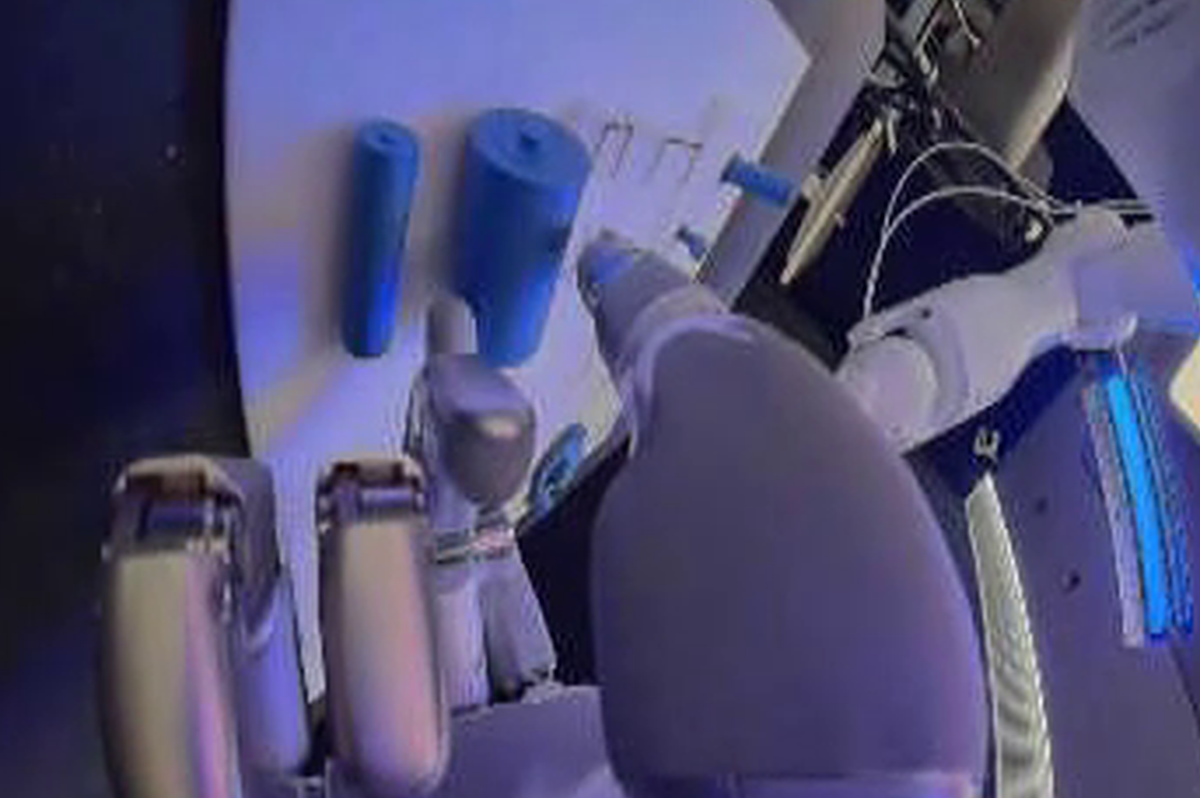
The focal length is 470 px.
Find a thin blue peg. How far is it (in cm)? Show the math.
Position in the image: (379, 232)
Edge pixels: (370, 355), (387, 125)
Apparent size = √((387 − 370)² + (355 − 125)²) = 231 px
True size ≈ 5.0 cm
Depth = focal length × true size / apparent size = 470 × 5.0 / 231 = 10.2 cm
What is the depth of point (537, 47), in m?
0.118
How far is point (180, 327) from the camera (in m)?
0.086
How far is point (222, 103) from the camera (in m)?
0.068
